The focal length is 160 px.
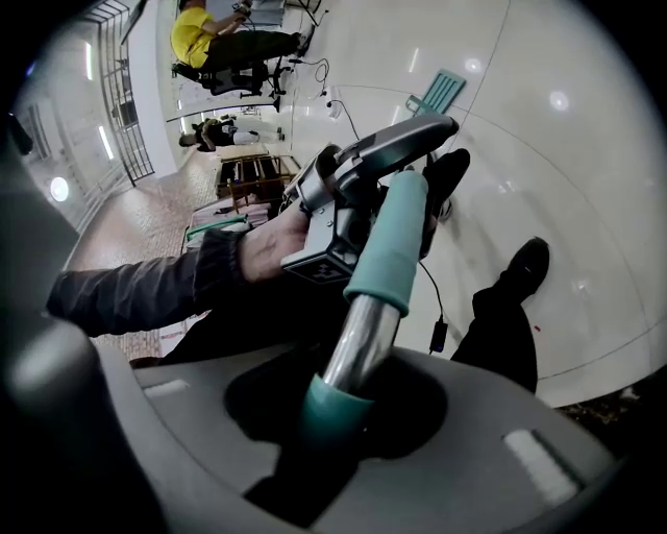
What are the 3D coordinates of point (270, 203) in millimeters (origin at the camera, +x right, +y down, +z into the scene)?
(-744, -712, 1666)

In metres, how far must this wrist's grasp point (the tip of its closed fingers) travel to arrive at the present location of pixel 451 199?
0.579

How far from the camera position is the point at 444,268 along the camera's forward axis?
0.515 meters

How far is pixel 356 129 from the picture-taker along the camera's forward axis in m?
0.698

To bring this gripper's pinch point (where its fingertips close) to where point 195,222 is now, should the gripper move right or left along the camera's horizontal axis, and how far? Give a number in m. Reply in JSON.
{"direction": "left", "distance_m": 1.529}

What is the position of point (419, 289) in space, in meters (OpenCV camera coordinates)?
(0.367, 0.103, 0.635)

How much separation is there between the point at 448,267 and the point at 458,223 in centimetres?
15.9

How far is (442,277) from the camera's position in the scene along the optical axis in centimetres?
53.1

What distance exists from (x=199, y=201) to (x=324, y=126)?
2427 millimetres

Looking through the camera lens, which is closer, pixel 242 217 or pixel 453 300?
pixel 453 300

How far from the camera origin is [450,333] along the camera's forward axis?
52.0cm

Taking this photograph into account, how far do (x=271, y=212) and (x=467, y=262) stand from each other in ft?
6.167

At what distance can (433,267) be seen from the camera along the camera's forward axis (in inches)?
21.99

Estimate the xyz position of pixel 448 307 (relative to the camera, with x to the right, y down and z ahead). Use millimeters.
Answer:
(438, 159, 522)

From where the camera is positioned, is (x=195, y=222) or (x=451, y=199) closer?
(x=451, y=199)

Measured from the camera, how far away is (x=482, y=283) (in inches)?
15.74

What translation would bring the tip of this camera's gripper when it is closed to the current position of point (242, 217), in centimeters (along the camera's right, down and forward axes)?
(-86.1, -50.6, 120.8)

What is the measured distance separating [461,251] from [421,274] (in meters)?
0.196

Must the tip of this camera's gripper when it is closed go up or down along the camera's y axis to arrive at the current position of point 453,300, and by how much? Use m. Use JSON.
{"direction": "down", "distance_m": 0.078}

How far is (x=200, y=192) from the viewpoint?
7.130ft

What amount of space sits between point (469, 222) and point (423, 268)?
251mm

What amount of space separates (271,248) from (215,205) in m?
1.861

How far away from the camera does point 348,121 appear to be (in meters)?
0.724

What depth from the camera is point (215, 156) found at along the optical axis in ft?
10.126
